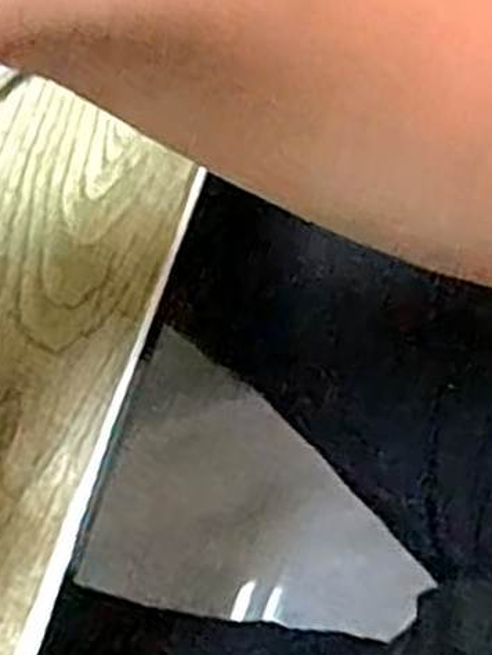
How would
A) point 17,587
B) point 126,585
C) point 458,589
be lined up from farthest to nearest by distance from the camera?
point 126,585 → point 458,589 → point 17,587

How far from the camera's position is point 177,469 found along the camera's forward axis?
1038mm

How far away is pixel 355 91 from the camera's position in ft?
0.775

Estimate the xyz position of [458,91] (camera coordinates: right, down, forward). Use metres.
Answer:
(0.049, -0.055, 0.249)

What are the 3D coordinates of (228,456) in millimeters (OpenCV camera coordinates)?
(-17, 122, 1045)

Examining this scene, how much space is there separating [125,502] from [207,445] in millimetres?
94

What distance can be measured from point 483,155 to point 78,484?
6.78 inches

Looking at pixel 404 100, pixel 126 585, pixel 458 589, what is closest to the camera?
pixel 404 100

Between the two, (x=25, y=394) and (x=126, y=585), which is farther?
(x=126, y=585)

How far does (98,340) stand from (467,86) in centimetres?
17.0

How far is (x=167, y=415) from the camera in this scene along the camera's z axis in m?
1.044

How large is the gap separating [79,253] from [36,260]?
0.60 inches

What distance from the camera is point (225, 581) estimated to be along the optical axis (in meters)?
1.021

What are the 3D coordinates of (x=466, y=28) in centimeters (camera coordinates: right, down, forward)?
(5.0, -6.8, 24.1)

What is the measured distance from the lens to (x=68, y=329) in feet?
1.219

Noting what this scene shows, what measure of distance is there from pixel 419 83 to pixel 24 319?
0.600 feet

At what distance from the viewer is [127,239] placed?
380 millimetres

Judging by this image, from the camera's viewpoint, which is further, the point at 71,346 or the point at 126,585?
the point at 126,585

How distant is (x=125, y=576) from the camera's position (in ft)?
3.313

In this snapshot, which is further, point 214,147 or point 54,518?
point 54,518

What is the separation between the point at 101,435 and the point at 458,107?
0.171 metres

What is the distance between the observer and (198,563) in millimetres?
1021

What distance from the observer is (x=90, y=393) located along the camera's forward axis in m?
0.366
